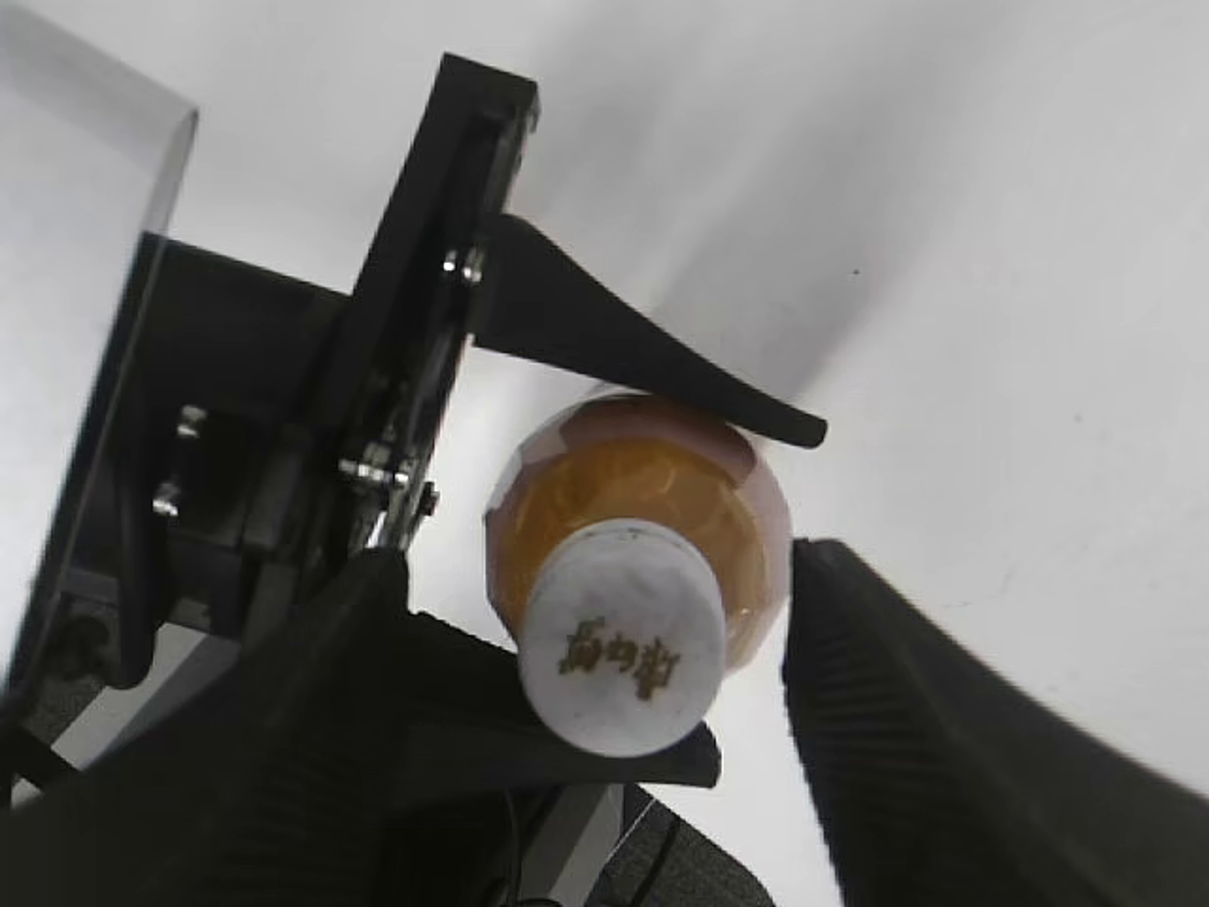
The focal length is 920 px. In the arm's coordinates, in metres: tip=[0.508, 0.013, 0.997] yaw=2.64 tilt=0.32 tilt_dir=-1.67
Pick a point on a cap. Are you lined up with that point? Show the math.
Cap: pixel (626, 660)
Going straight down, the gripper lands at: (602, 605)
Error right in the picture ≈ 0.004 m
Error up in the picture ≈ -0.007 m
Picture right, in the arm's axes = (cos(yaw), sin(yaw)) = (cos(2.64), sin(2.64)) = (-0.877, 0.481)
Picture up, in the arm's axes = (-sin(yaw), cos(yaw)) = (-0.481, -0.877)
Move = error right × picture right + error up × picture up = 0.004 × (-0.877, 0.481) + (-0.007) × (-0.481, -0.877) = (0.000, 0.008) m
New position = tip + move = (0.508, 0.013) + (0.000, 0.008) = (0.508, 0.021) m
Length of the move = √(0.000² + 0.008²) = 0.008 m
Lined up (within 0.02 m)? 0.008 < 0.02, so yes
